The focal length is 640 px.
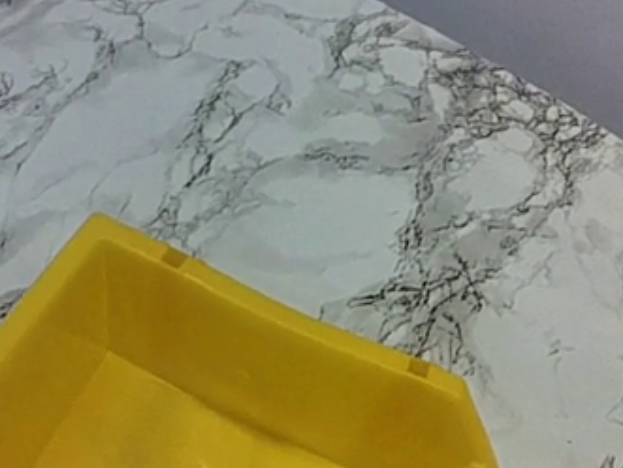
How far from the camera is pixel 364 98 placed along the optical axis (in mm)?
426

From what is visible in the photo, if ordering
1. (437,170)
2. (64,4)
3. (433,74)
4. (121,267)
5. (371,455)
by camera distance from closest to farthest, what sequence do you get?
(121,267), (371,455), (437,170), (64,4), (433,74)

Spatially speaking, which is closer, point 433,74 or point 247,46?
point 247,46

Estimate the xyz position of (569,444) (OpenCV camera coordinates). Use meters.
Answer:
(0.126, 0.104, 0.283)

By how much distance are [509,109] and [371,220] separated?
0.600 ft

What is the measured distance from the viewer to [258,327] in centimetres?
20.5

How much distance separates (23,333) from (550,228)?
318 millimetres

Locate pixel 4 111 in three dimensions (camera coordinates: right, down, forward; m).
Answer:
(-0.181, -0.072, 0.341)

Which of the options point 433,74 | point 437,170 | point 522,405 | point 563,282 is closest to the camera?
point 522,405

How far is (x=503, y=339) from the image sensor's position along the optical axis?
31.7 cm

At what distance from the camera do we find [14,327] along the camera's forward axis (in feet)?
0.579

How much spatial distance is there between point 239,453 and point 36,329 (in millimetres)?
103

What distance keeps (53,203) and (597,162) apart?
38.0 cm

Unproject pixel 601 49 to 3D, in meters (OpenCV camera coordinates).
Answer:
(0.252, -0.165, 0.503)

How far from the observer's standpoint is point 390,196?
368 mm

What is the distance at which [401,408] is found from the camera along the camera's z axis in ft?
0.689

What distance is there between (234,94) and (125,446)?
236 millimetres

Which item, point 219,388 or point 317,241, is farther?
point 317,241

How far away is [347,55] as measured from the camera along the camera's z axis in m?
0.456

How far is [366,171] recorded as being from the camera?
0.377 meters

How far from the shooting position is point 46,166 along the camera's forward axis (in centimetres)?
32.3

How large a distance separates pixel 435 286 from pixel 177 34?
0.251m

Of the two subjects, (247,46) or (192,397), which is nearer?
(192,397)
